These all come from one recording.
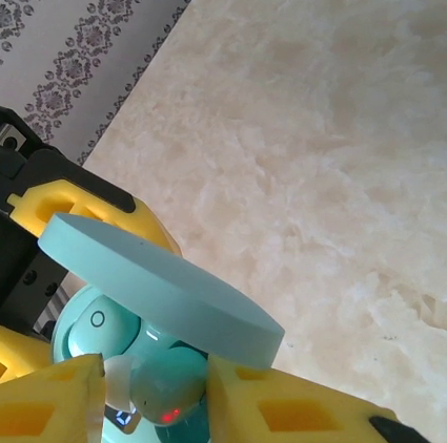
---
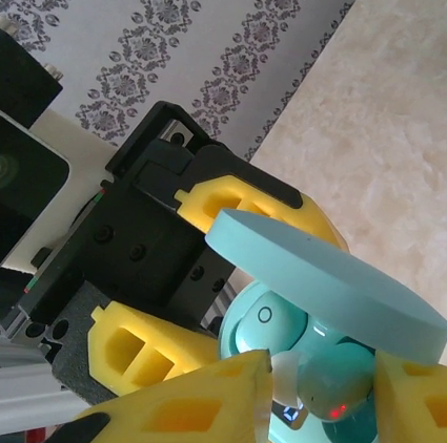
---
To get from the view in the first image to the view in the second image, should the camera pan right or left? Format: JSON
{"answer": "left"}
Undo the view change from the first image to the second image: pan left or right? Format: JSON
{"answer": "right"}
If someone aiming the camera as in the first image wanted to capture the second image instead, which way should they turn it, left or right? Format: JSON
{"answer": "left"}
